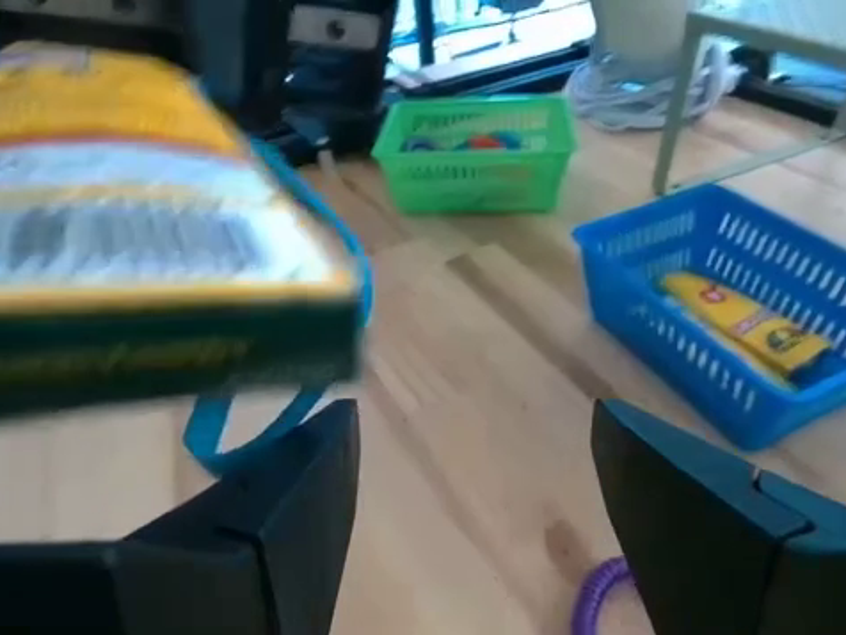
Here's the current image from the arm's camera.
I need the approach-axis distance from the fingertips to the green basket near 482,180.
14.1 inches
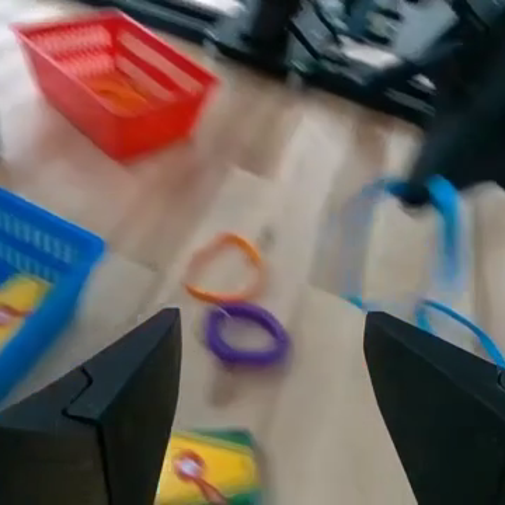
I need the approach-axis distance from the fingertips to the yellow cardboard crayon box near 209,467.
3.1 inches
